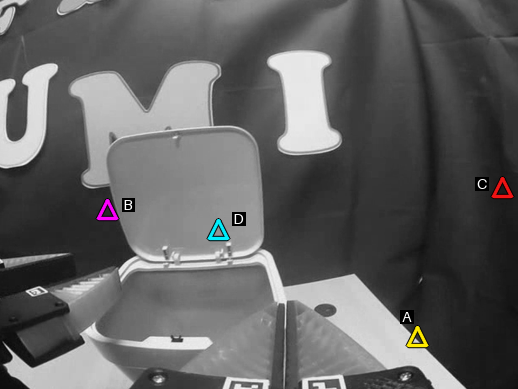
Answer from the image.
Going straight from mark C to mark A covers 67.2 cm.
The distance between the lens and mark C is 47.8 cm.
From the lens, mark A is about 73.2 cm away.
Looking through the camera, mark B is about 57.3 cm away.
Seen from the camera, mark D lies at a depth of 36.9 cm.
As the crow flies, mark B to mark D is 37.1 cm.
